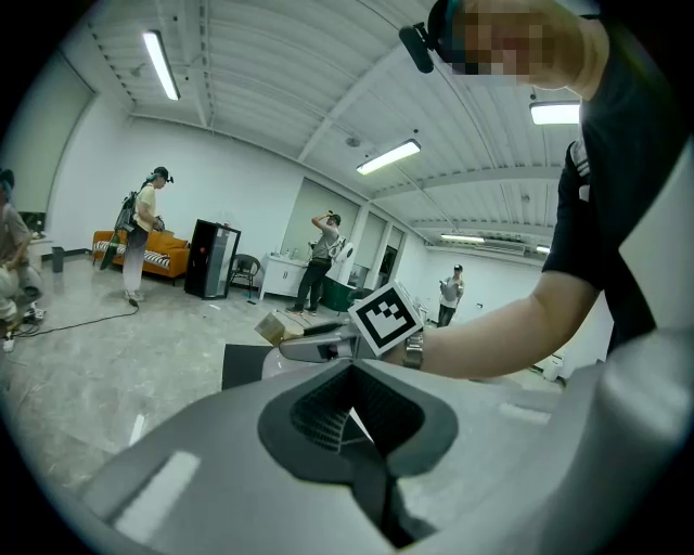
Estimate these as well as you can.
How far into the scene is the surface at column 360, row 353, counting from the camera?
0.19 metres
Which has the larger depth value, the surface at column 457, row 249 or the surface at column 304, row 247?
the surface at column 457, row 249
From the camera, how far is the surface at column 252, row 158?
2.39 metres
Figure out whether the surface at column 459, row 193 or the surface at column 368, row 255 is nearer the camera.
the surface at column 459, row 193
